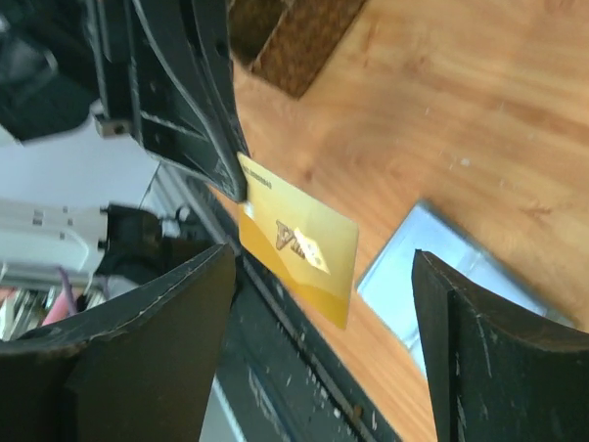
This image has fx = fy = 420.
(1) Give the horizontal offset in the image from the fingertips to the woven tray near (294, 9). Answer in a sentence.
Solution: Measured sideways from the fingers, the position of the woven tray is 1.7 in left.
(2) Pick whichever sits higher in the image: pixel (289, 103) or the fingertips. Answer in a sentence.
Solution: Pixel (289, 103) is higher in the image.
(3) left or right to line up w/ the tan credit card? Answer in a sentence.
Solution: To line up with the tan credit card, the gripper must shift left.
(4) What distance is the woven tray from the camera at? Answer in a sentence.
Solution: The depth of the woven tray is 18.2 in.
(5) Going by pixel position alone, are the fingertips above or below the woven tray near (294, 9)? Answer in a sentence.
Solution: In the shot, the fingertips are below the woven tray near (294, 9).
